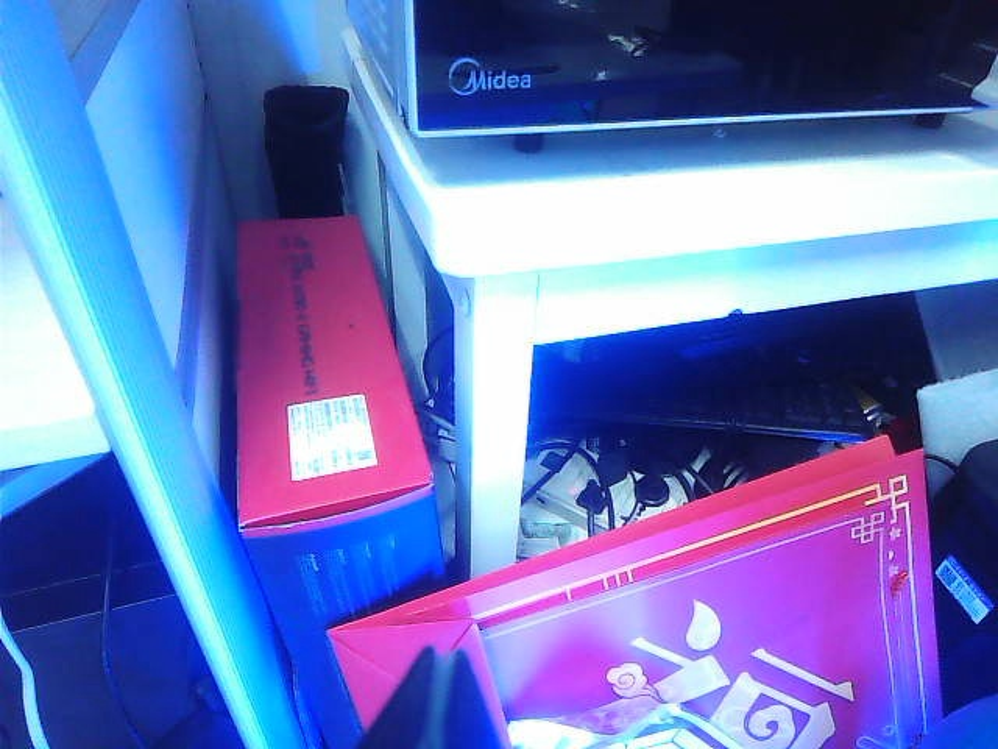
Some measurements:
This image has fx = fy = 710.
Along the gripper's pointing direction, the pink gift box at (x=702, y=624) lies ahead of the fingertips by 27.4cm.
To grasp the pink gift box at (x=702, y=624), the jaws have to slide right.
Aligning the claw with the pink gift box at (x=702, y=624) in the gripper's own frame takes 13.5cm to the right and 29.9cm down.
